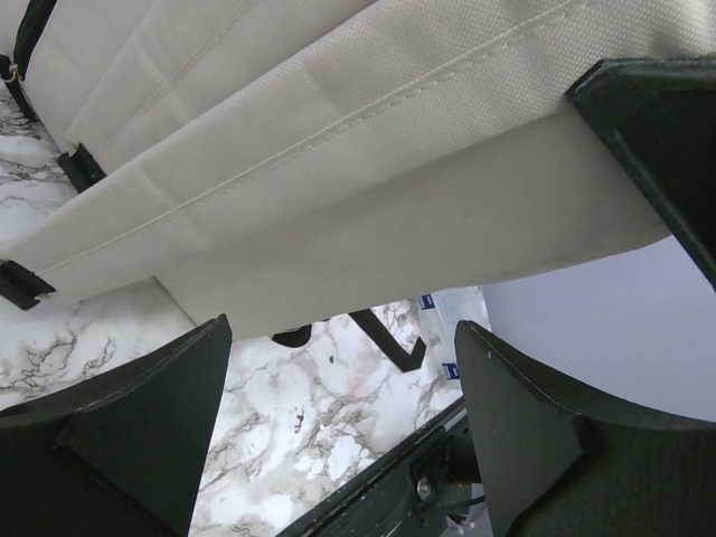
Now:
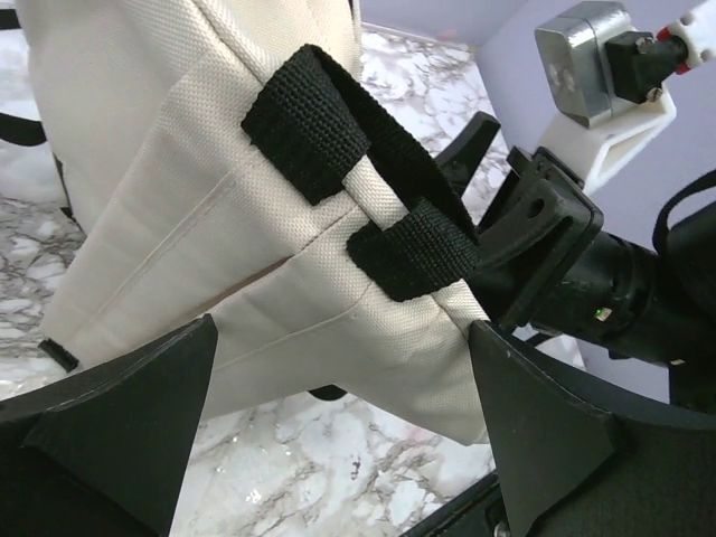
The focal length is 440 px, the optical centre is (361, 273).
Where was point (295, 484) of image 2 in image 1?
[239, 436]
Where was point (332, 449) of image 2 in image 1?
[278, 400]
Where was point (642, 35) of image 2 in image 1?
moved
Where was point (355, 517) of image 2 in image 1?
[296, 471]
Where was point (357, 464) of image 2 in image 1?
[300, 417]
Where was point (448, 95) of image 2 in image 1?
hidden
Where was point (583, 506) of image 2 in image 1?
on the gripper
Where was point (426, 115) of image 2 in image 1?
hidden
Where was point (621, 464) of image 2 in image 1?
on the gripper
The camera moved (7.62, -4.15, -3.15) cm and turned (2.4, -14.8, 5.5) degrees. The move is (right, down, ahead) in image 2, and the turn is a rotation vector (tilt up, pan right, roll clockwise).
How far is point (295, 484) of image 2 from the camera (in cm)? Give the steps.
Same point in image 1: (239, 436)
Lens distortion: small
With the camera's turn undone = (239, 436) rotated by (-2.4, 14.8, -5.5) degrees = (371, 457)
Parallax in x = 371 - 295 = 76 px
Pixels from centre = 371 - 361 = 10 px
Depth = (focal length * move right - pixels from centre * move ahead) / parallax = (440 * 7.62 - 10 * (-3.15)) / 76 = (3352.8 - (-31.5)) / 76 = 3384.3 / 76 = 44.5 cm
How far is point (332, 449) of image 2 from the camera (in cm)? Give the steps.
Same point in image 1: (278, 400)
Lens distortion: small
With the camera's turn undone = (278, 400) rotated by (-2.4, 14.8, -5.5) degrees = (406, 421)
Parallax in x = 406 - 332 = 74 px
Pixels from centre = 406 - 361 = 45 px
Depth = (focal length * move right - pixels from centre * move ahead) / parallax = (440 * 7.62 - 45 * (-3.15)) / 74 = (3352.8 - (-141.75)) / 74 = 3494.55 / 74 = 47.2 cm
